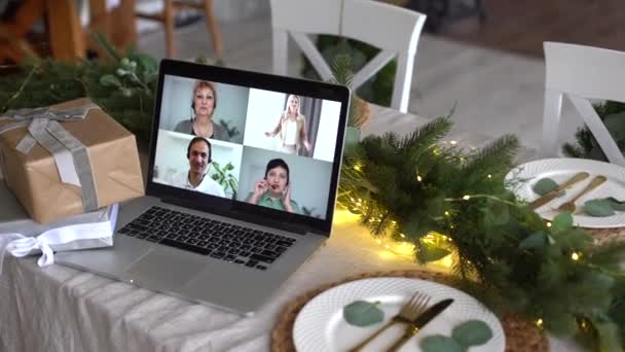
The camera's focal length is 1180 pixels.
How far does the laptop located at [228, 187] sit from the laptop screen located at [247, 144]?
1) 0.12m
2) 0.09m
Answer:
2) 0.09m
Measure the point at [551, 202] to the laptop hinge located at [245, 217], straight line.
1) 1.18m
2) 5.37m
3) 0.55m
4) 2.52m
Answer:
3) 0.55m
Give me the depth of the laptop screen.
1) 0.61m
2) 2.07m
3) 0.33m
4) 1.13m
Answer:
2) 2.07m
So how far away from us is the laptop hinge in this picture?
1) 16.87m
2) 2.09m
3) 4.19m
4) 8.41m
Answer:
2) 2.09m
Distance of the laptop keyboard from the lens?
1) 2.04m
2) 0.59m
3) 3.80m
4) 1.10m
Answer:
1) 2.04m
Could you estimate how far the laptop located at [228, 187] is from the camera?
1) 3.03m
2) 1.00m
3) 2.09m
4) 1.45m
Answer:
3) 2.09m
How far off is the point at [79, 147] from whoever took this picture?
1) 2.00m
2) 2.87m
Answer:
1) 2.00m
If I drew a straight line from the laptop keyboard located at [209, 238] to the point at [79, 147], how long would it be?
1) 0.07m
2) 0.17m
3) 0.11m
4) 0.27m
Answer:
4) 0.27m
